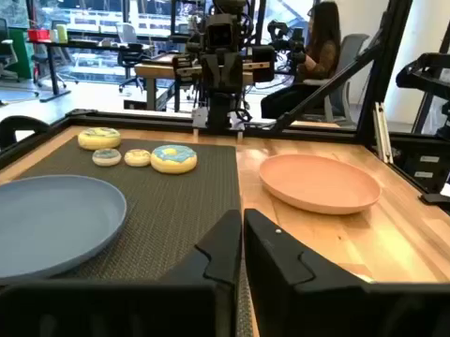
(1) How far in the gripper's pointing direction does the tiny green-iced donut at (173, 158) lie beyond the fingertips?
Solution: About 38.9 cm along the axis.
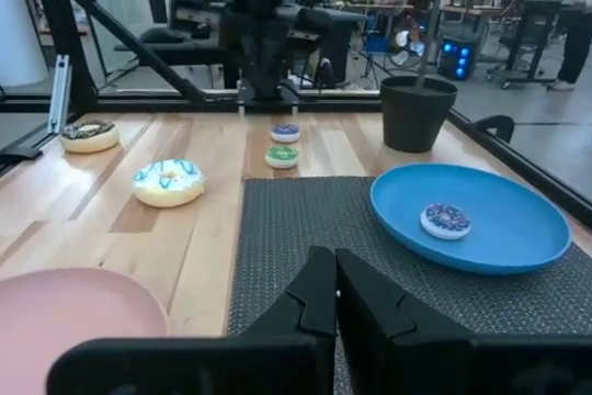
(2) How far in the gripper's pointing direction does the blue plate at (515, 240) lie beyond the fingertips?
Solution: About 24.1 cm along the axis.
